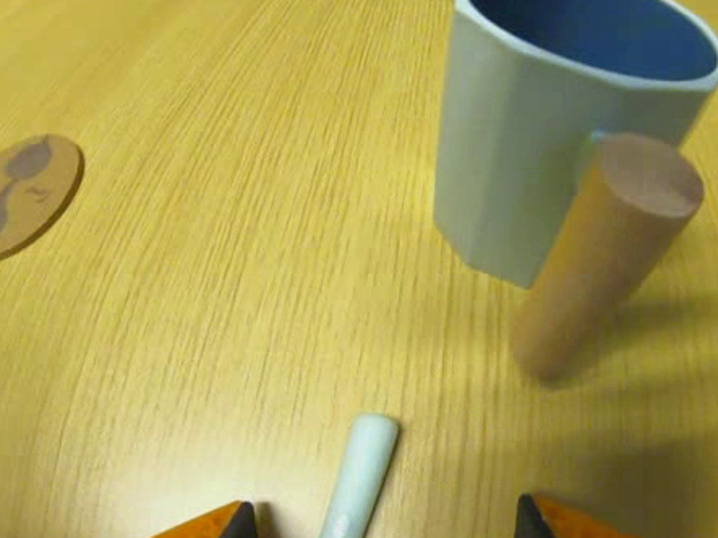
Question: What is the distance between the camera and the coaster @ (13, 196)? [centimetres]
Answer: 20.9cm

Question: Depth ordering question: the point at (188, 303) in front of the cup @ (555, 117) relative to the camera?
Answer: No

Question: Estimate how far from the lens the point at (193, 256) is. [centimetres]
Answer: 18.9cm

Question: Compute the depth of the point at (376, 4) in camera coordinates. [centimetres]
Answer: 29.0cm

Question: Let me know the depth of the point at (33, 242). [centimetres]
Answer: 19.8cm

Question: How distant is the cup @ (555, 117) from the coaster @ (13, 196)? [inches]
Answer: 9.2in

